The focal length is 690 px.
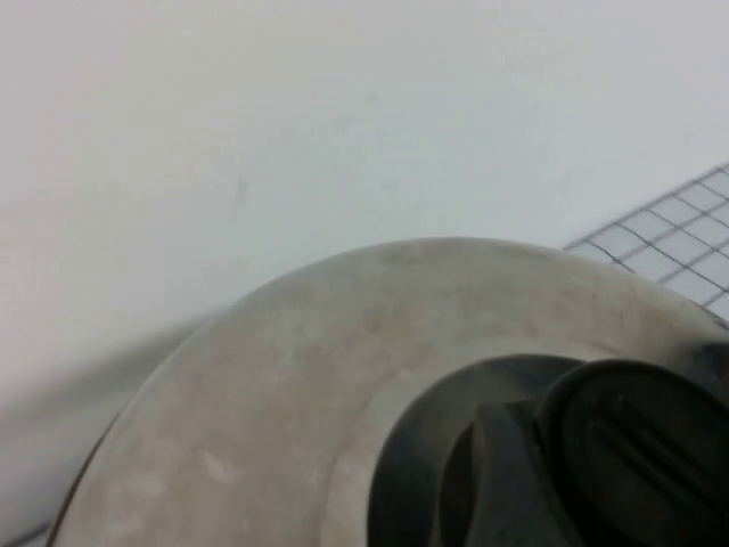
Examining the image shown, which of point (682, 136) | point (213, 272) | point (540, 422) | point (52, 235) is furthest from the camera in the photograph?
point (682, 136)

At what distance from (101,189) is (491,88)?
0.857 ft

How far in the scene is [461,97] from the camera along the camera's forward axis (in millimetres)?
443

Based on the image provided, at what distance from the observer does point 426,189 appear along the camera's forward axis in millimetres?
472

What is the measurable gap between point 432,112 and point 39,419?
29.2cm

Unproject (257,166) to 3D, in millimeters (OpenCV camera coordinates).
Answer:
(-55, -62, 369)

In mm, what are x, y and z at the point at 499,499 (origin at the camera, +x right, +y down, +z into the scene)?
(16, 26, 81)

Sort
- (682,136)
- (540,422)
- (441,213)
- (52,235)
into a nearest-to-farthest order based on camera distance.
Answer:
(540,422), (52,235), (441,213), (682,136)

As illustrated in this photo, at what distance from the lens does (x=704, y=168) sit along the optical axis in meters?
0.734

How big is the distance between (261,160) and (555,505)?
0.312 metres

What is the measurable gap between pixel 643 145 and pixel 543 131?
0.525 feet

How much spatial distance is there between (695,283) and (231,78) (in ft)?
1.622

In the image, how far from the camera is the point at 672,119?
0.632m

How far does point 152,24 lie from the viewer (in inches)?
11.32

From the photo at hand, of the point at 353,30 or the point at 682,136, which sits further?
the point at 682,136

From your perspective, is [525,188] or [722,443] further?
[525,188]

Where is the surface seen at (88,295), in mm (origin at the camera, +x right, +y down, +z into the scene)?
(-138, 7, 352)

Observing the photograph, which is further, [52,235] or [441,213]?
[441,213]

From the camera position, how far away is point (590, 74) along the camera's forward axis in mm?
514

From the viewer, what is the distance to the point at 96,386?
39.2cm

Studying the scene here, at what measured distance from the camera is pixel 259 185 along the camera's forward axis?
0.377 metres

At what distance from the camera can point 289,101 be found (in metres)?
0.359

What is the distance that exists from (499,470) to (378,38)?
0.328 m
